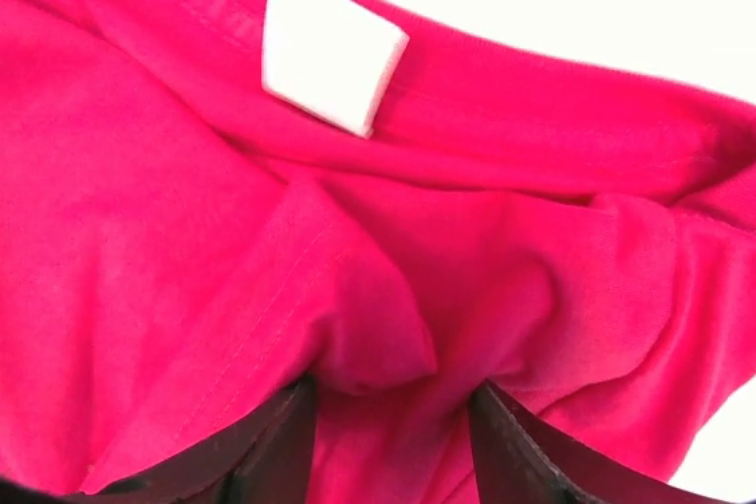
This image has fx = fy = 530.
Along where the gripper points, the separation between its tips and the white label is 4.3 cm.
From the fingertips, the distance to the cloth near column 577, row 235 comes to 6.4 cm.
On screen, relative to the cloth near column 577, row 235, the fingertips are lower.
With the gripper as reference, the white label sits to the left.
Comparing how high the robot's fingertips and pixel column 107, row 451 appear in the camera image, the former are higher.
